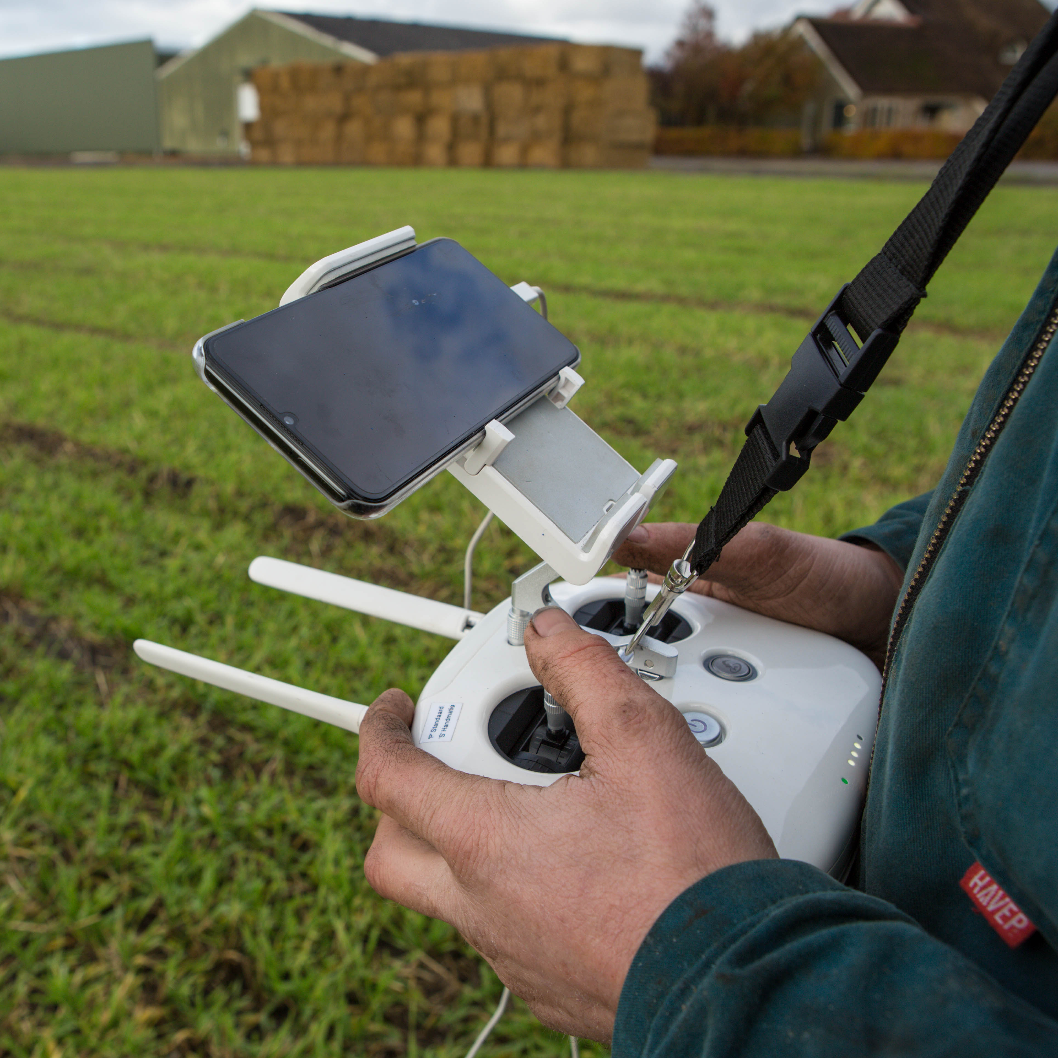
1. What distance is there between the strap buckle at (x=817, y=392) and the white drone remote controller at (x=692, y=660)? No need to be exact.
I'd say 12cm.
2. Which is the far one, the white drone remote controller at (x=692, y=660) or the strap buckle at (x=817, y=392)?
The white drone remote controller is further.
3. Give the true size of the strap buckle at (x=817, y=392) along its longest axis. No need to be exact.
It's 7cm long.
